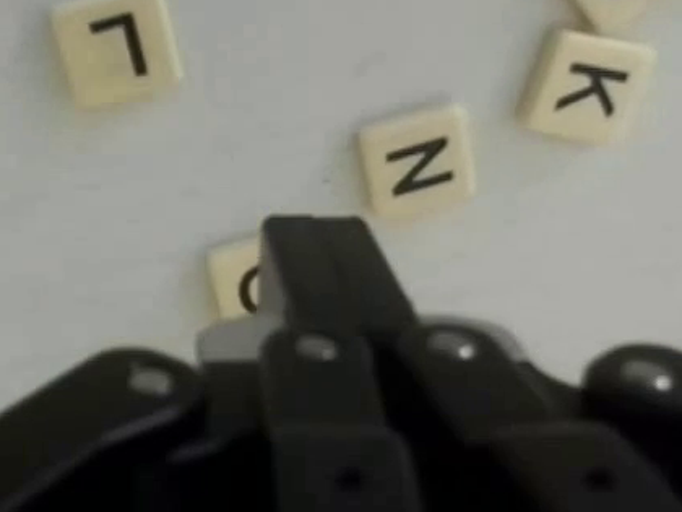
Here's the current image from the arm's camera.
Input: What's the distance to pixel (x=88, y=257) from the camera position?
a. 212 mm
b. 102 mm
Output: a
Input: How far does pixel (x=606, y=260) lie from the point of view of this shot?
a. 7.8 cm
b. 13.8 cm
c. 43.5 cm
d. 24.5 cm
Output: d
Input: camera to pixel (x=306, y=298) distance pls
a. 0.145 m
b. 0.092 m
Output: a
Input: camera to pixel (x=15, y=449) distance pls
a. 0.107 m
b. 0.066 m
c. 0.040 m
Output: a
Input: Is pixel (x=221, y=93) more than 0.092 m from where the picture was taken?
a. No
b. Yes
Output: b
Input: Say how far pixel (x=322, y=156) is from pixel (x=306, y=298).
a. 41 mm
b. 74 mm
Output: b
